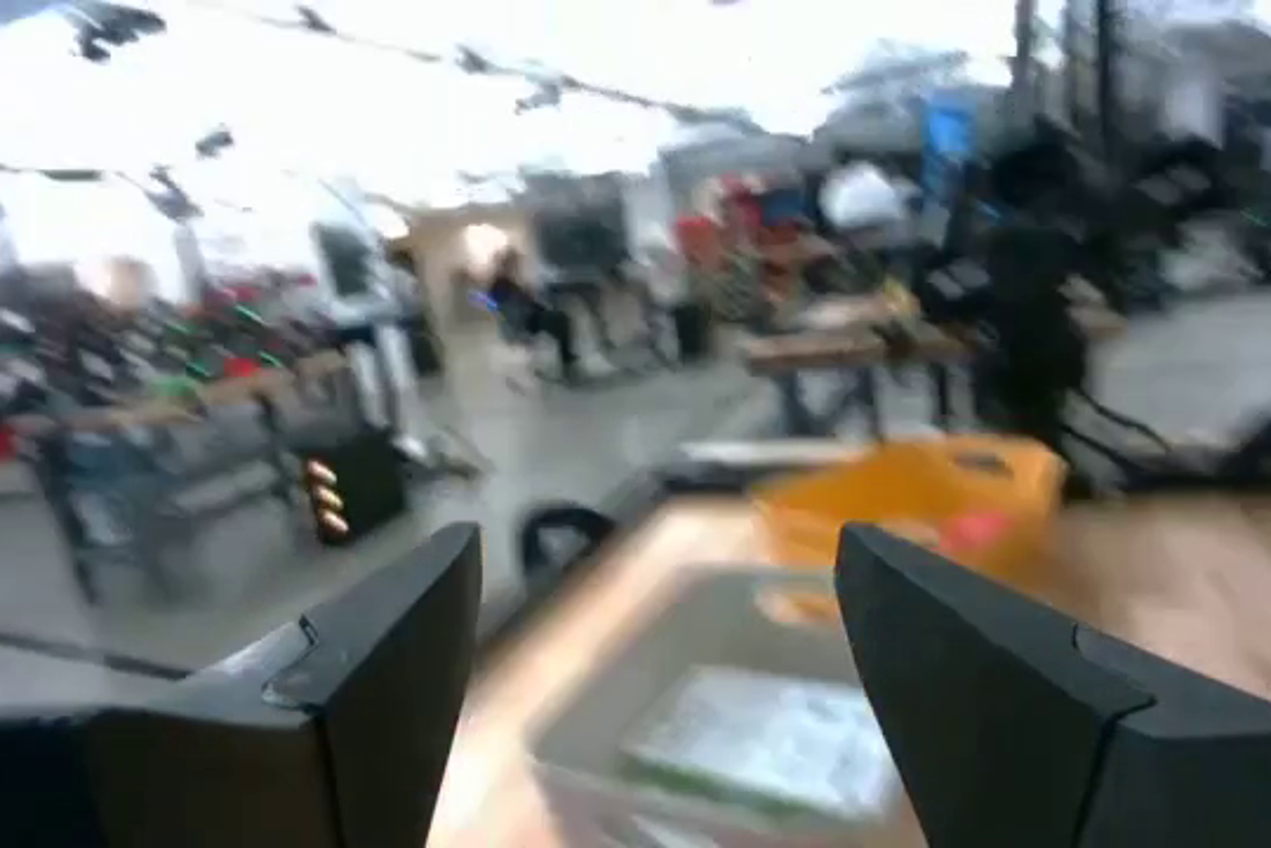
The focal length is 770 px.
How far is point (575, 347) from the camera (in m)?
4.992
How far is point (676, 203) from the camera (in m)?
4.703
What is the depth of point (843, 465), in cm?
64.6
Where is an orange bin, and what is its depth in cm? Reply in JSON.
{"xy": [959, 493], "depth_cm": 63.4}
